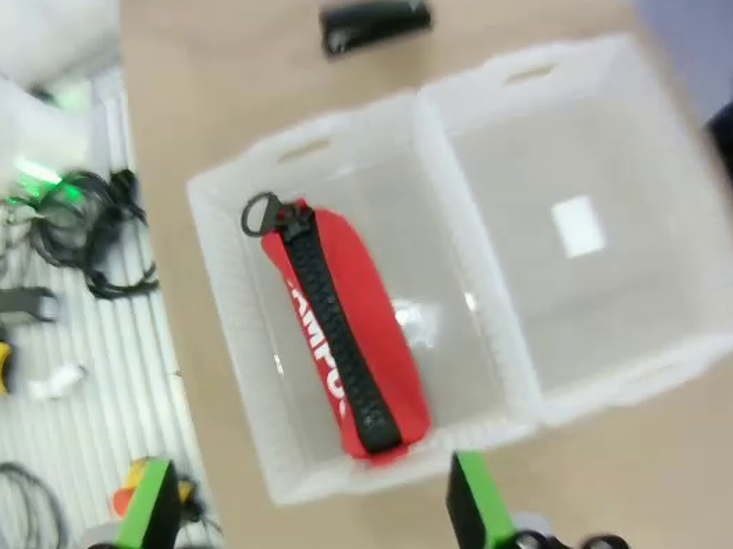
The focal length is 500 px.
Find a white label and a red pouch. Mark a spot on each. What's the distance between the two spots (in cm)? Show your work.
White label: pixel (576, 220), depth ≈ 40.4 cm
Red pouch: pixel (344, 310), depth ≈ 36.0 cm
Offset across the image ≈ 23.2 cm
Depth offset = 40.4 − 36.0 = 4.4 cm
Distance = √(offset across the image² + depth offset²) = √(23.2² + 4.4²) = 23.6 cm
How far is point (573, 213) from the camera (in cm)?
40.5
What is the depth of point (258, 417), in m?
0.398
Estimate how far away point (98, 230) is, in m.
0.676
